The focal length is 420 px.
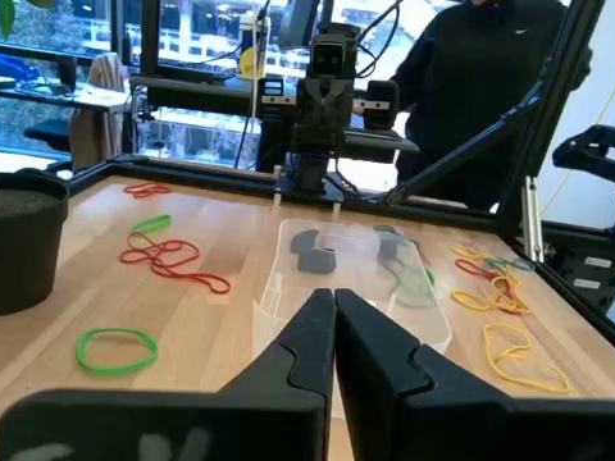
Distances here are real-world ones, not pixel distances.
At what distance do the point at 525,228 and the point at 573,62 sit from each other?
0.273 metres

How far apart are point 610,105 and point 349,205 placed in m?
2.537

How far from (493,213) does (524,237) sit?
0.091 meters

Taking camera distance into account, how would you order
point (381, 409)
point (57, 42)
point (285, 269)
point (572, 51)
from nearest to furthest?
point (381, 409) → point (285, 269) → point (572, 51) → point (57, 42)

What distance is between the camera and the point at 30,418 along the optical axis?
0.034m

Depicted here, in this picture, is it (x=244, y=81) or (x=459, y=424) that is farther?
(x=244, y=81)

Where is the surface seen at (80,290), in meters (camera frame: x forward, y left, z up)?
(0.397, 0.226, -0.059)

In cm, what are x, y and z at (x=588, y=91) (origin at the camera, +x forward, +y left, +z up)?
(251.3, -164.5, 81.4)

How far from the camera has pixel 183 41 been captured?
305.4 cm

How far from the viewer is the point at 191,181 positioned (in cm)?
75.6

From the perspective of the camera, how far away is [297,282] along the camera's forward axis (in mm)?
485

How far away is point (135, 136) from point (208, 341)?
1.845m

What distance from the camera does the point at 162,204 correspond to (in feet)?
2.112

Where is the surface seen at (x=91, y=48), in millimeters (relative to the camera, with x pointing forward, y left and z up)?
(2758, 1480, 1252)

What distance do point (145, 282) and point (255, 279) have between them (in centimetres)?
12.1

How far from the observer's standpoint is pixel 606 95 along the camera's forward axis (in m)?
2.506

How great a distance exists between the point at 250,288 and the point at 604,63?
112.23 inches

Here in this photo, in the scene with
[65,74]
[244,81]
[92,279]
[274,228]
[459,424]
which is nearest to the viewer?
[459,424]

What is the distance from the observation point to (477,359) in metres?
0.405

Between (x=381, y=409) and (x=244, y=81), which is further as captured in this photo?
(x=244, y=81)

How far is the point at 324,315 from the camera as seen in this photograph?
87 millimetres

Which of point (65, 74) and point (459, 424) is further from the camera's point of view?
point (65, 74)

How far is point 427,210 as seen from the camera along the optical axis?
2.581 ft
